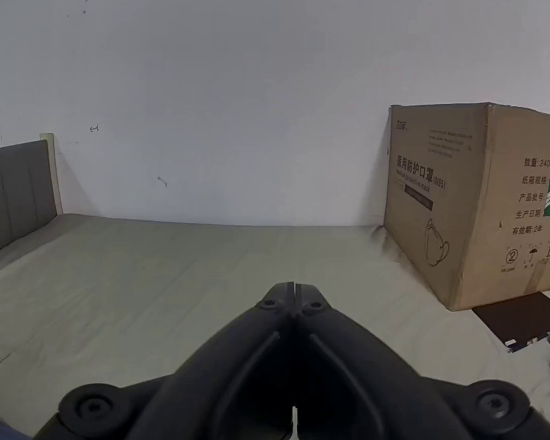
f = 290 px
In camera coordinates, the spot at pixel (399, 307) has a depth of 66 cm.
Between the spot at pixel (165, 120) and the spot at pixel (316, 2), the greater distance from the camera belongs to the spot at pixel (165, 120).
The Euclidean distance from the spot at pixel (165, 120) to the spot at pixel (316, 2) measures 76 cm.
